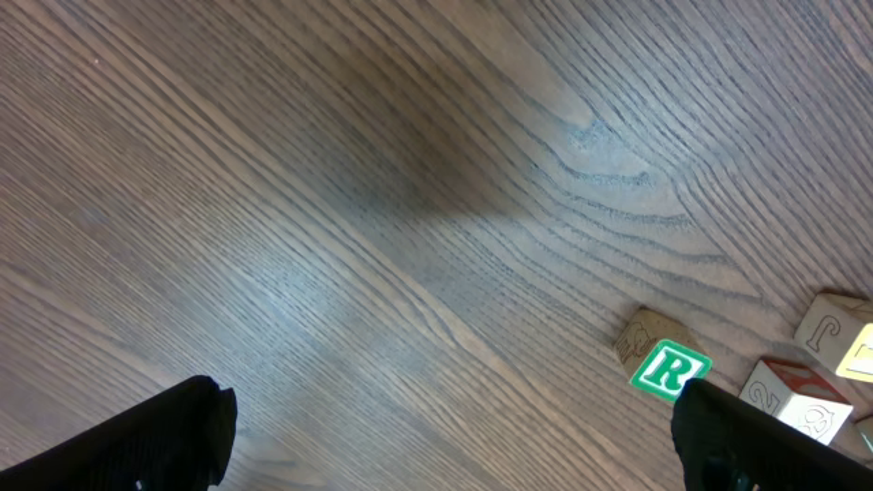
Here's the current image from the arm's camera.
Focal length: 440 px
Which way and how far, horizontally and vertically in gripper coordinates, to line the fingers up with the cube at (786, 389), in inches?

right 7.0 inches and down 3.6 inches

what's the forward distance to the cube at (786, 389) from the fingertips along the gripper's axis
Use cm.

9.7 centimetres

